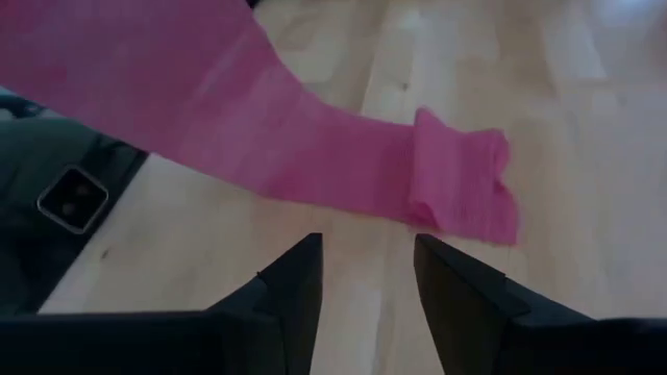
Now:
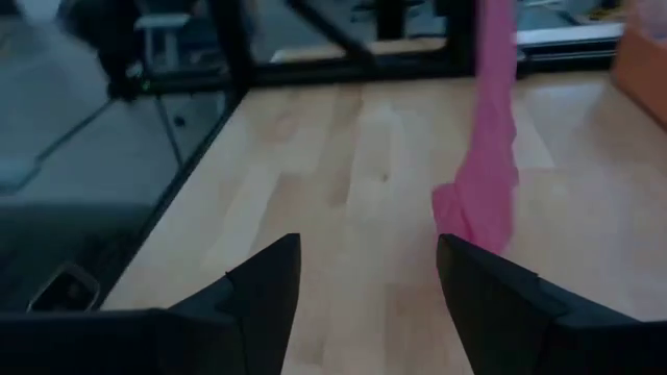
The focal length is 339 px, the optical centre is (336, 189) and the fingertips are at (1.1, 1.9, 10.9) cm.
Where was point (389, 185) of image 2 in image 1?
[408, 96]
